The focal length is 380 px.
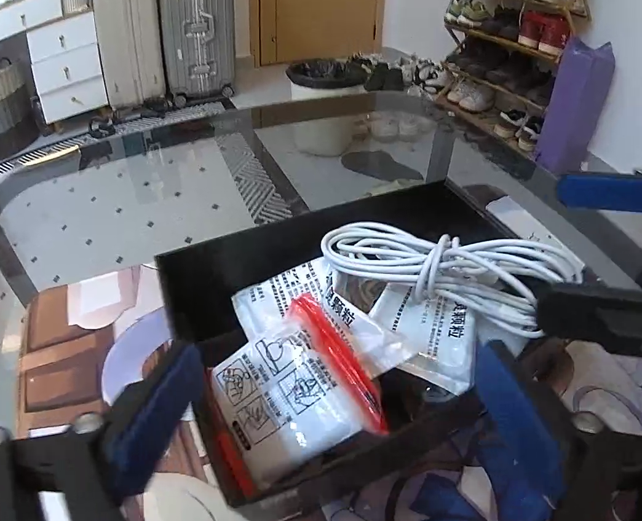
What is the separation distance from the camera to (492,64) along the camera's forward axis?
4.574ft

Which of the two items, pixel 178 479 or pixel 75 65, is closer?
pixel 178 479

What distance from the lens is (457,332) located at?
16.7 cm

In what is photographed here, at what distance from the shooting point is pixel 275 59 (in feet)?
7.00

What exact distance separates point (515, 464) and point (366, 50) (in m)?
2.67

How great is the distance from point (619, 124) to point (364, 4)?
1.77 m

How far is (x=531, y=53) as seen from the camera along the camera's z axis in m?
1.14

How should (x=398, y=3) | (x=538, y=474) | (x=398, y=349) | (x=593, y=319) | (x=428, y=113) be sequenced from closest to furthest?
(x=538, y=474) → (x=593, y=319) → (x=398, y=349) → (x=428, y=113) → (x=398, y=3)

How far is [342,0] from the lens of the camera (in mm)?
1995

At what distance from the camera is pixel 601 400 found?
0.591 ft

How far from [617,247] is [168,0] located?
1768mm

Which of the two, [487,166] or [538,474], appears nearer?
[538,474]

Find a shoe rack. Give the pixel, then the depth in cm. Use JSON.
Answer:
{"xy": [513, 22], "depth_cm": 119.3}

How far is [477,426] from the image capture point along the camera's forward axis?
0.18 metres

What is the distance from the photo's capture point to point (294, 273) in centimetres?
18.9

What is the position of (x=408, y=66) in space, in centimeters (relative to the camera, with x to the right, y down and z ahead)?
(46.6, -105.3, 181.7)

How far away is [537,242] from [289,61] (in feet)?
7.90

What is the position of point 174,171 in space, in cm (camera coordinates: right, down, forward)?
(-16.1, -9.5, 38.5)
